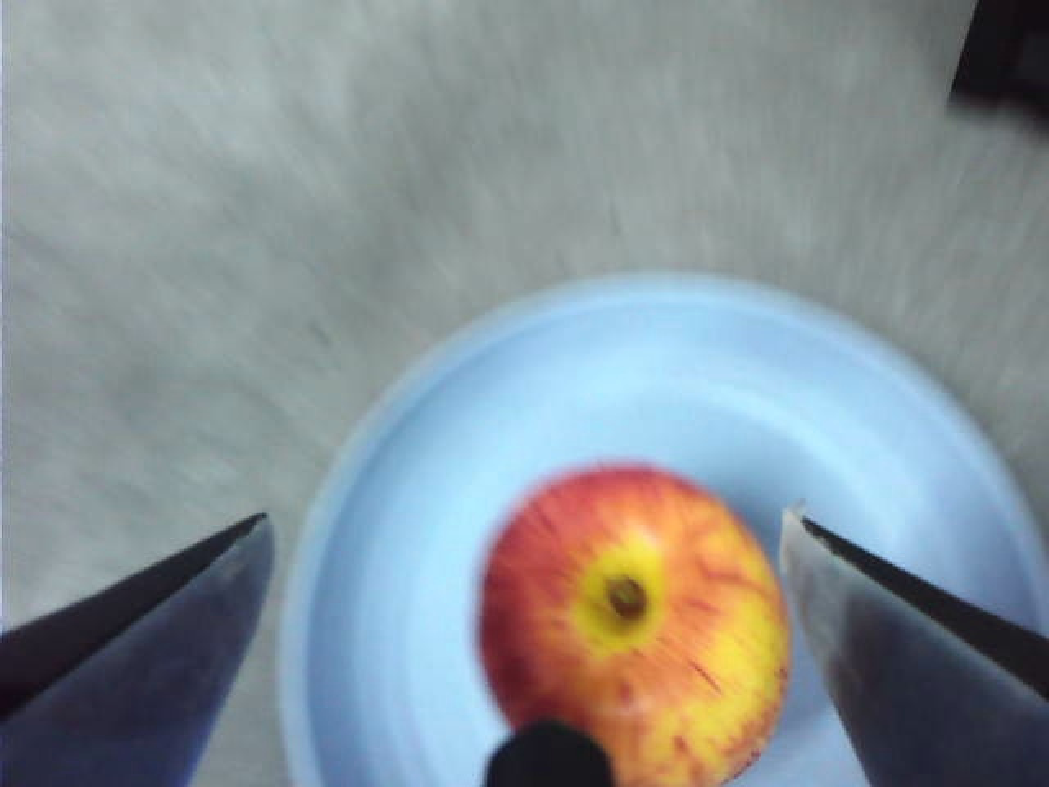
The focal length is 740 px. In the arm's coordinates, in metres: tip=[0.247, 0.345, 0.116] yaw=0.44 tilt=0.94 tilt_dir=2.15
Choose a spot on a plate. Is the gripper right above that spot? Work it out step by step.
Plate: pixel (494, 427)
Spot straight below the gripper: (557, 575)
Offset right in the picture: about -0.032 m
Offset up in the picture: about 0.077 m
Picture right, in the arm's axes = (cos(yaw), sin(yaw)) = (cos(0.44), sin(0.44)) = (0.905, 0.426)
Picture up, in the arm's axes = (-sin(yaw), cos(yaw)) = (-0.426, 0.905)
Move = offset right * picture right + offset up * picture up = -0.032 * (0.905, 0.426) + 0.077 * (-0.426, 0.905) = (-0.062, 0.056) m
Target = tip + move = (0.247, 0.345) + (-0.062, 0.056) = (0.185, 0.401) m
Distance to move = sqrt((-0.062)^2 + 0.056^2) = 0.084 m
Lined up (within 0.02 m)? 0.084 >= 0.02, so no
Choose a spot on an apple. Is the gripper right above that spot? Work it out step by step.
Apple: pixel (631, 630)
Spot straight below the gripper: (557, 575)
Offset right in the picture: about 0.015 m
Offset up in the picture: about -0.011 m
Picture right, in the arm's axes = (cos(yaw), sin(yaw)) = (cos(0.44), sin(0.44)) = (0.905, 0.426)
Picture up, in the arm's axes = (-sin(yaw), cos(yaw)) = (-0.426, 0.905)
Move = offset right * picture right + offset up * picture up = 0.015 * (0.905, 0.426) + (-0.011) * (-0.426, 0.905) = (0.018, -0.004) m
Target = tip + move = (0.247, 0.345) + (0.018, -0.004) = (0.265, 0.341) m
Distance to move = sqrt(0.018^2 + (-0.004)^2) = 0.018 m
Lined up (within 0.02 m)? 0.018 < 0.02, so yes
